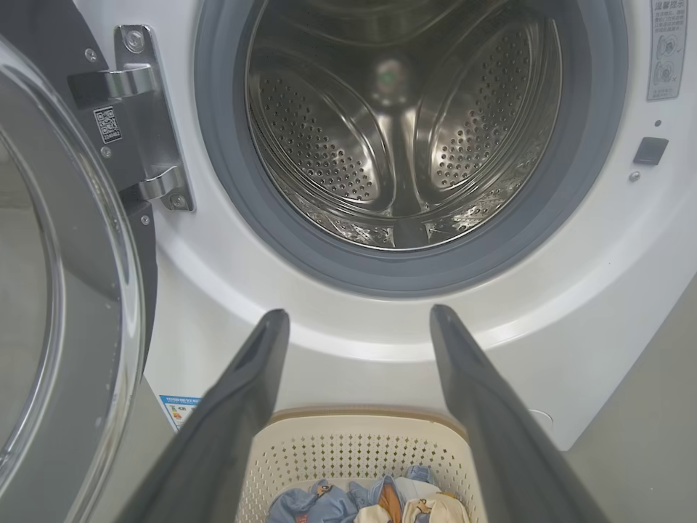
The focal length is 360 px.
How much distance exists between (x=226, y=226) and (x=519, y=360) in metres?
0.34

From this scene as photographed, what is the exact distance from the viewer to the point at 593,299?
340 millimetres

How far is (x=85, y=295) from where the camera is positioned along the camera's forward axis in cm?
19.4

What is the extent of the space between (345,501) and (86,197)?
0.42 meters

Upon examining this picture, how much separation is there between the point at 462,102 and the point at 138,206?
0.49 meters

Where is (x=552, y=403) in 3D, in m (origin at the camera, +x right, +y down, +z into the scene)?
(0.256, 0.179, 0.436)

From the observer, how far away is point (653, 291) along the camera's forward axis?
332 millimetres

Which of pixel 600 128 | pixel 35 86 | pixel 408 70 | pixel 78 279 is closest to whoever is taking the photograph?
pixel 35 86

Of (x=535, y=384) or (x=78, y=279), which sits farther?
(x=535, y=384)

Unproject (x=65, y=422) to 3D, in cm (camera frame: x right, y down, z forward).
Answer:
(-17.3, 9.9, 22.2)

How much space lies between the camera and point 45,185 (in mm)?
159

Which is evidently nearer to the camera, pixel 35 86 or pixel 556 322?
pixel 35 86

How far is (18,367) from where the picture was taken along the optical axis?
237mm

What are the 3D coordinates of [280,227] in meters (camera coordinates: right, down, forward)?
(-0.064, -0.032, 0.340)

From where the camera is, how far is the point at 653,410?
0.58 meters

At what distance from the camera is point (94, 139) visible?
0.737 feet

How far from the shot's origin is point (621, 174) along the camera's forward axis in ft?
0.94

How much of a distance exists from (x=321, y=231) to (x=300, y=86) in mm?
284

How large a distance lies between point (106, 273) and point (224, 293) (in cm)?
19.8

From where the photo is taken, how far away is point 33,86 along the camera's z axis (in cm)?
12.2

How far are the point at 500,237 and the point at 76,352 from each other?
34.7 cm

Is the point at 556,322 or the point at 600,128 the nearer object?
the point at 600,128

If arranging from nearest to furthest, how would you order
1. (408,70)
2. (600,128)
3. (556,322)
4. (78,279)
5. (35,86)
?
1. (35,86)
2. (78,279)
3. (600,128)
4. (556,322)
5. (408,70)
